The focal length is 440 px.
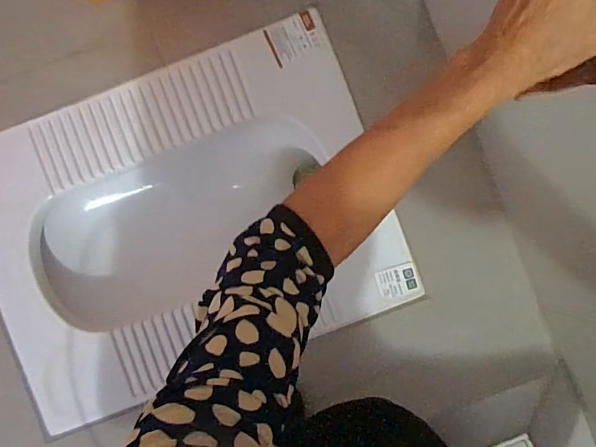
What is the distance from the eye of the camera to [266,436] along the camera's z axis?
0.699 ft

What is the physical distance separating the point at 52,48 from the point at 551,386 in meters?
0.909

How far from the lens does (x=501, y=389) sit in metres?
0.647

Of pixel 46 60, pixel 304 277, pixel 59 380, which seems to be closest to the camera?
pixel 304 277

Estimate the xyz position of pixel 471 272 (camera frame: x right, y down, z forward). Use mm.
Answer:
(253, 72, 649)

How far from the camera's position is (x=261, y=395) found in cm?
22.1

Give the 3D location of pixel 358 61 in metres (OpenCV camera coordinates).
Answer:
(0.087, -0.236, 0.660)

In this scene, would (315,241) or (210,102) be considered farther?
(210,102)

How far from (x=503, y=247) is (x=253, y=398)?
0.533 meters

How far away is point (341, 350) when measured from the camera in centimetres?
62.3

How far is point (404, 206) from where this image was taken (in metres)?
0.642

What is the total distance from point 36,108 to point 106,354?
15.98 inches

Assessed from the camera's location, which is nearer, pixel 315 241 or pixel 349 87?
pixel 315 241

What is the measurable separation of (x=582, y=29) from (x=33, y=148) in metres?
0.665

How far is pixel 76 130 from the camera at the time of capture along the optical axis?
2.120ft

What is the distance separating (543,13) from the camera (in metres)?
0.257

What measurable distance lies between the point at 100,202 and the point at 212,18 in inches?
12.80

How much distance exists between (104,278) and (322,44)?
1.680 ft

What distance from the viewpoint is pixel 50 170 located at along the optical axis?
0.640 m

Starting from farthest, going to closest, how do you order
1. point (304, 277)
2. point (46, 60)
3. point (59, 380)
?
point (46, 60), point (59, 380), point (304, 277)

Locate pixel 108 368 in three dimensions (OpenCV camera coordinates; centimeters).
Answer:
(-27.0, 20.6, 60.8)

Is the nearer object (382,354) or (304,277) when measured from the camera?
(304,277)

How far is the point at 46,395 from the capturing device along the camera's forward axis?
0.621 meters
